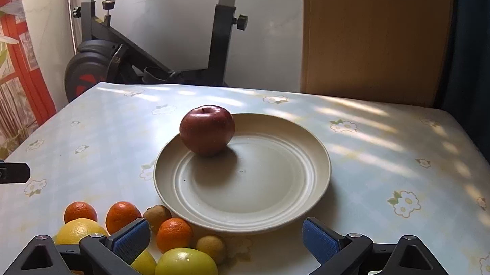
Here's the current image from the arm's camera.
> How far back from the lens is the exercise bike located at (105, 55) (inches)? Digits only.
34.9
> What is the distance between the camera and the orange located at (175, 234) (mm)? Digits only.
205
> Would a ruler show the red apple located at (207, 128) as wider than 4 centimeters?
yes
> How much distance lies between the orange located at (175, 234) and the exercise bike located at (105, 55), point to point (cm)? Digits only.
96.0
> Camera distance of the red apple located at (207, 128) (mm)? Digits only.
289
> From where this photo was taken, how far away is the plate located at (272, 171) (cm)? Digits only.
29.4
